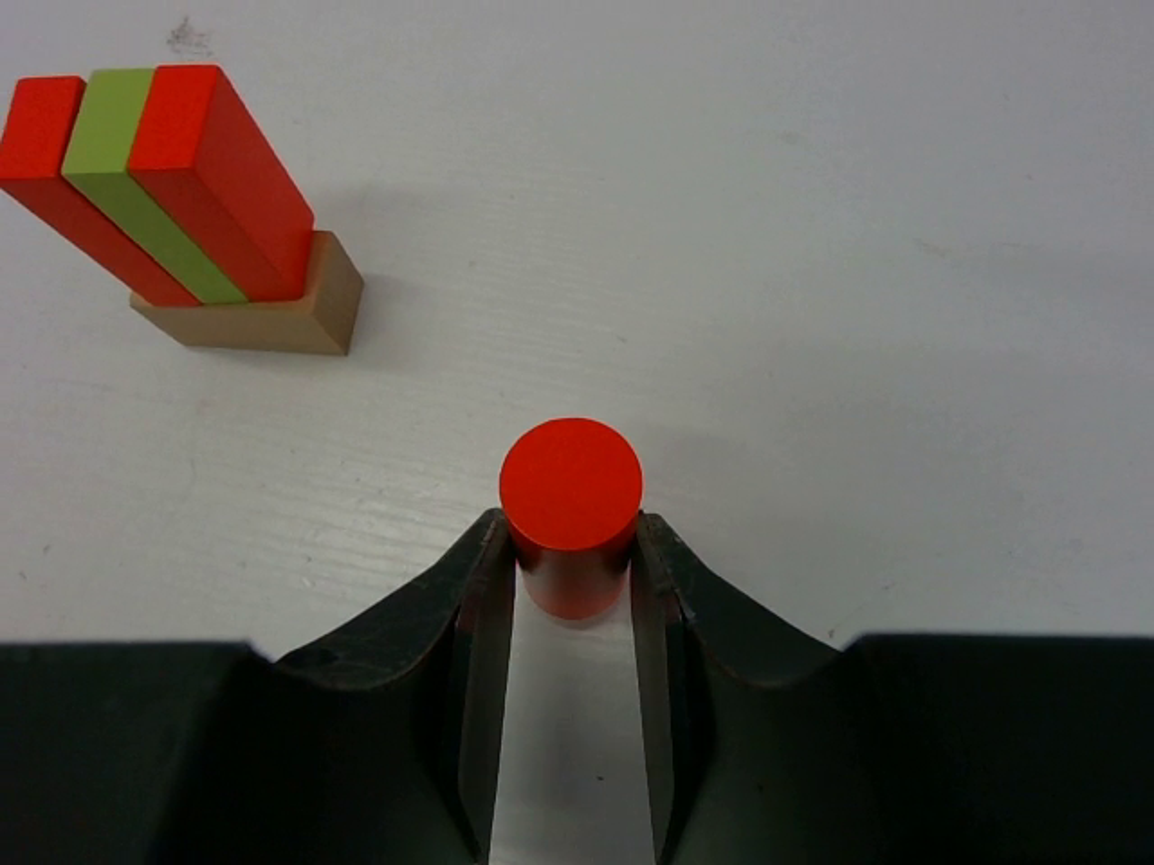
### In the image, is the red block located at x=202, y=157 down or up with respect to the red cylinder?
Up

### To reach the red cylinder, which way would the green strip need to slide across the image, right or left?
Right

### Which direction on screen, down or up, brings the red cylinder to the green strip?
Up

